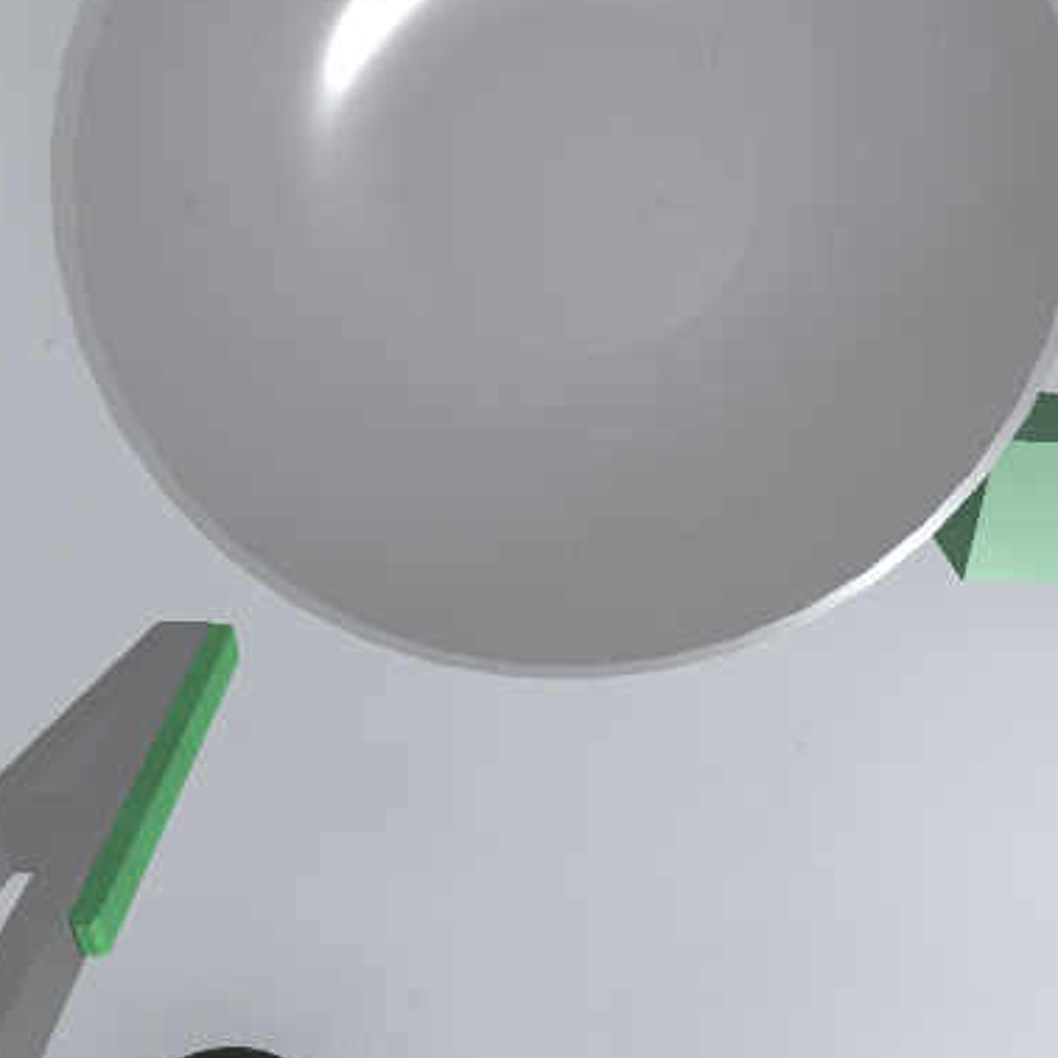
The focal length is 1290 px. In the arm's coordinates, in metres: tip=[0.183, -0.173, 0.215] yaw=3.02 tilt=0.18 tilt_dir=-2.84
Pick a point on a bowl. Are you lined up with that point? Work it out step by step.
Bowl: pixel (572, 200)
Spot straight below the gripper: (555, 228)
Error right in the picture: about 0.003 m
Error up in the picture: about 0.004 m
Picture right, in the arm's axes = (cos(yaw), sin(yaw)) = (cos(3.02), sin(3.02)) = (-0.993, 0.121)
Picture up, in the arm's axes = (-sin(yaw), cos(yaw)) = (-0.121, -0.993)
Move = error right * picture right + error up * picture up = 0.003 * (-0.993, 0.121) + 0.004 * (-0.121, -0.993) = (-0.003, -0.004) m
Goal = tip + move = (0.183, -0.173) + (-0.003, -0.004) = (0.180, -0.177) m
Distance to move = sqrt((-0.003)^2 + (-0.004)^2) = 0.005 m
Lined up (within 0.02 m)? 0.005 < 0.02, so yes
